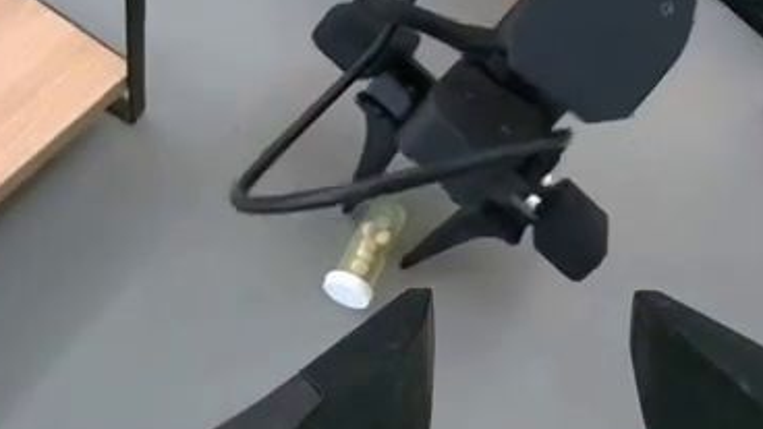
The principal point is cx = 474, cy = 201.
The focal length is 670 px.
From the spot where the gripper fingertips meet, where is the yellowish bottle? I want three numbers in inches, along the camera axes x forward, y right, z up. Answer: (9.8, -3.0, -0.9)
